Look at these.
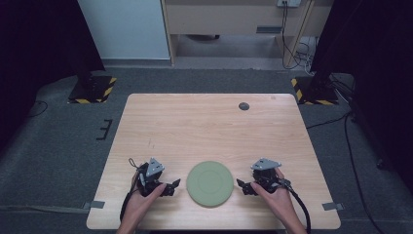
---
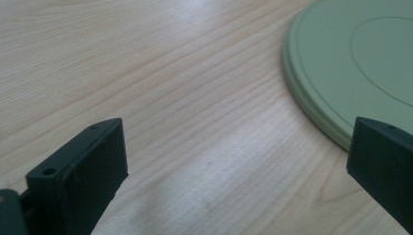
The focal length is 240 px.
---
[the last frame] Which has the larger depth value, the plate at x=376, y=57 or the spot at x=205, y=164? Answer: plate at x=376, y=57
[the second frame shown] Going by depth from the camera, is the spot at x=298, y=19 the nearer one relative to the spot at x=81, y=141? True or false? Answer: False
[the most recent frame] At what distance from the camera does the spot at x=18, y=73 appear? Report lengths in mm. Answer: 164
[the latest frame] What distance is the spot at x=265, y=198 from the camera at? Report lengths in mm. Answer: 124
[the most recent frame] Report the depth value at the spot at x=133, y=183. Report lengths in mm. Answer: 128
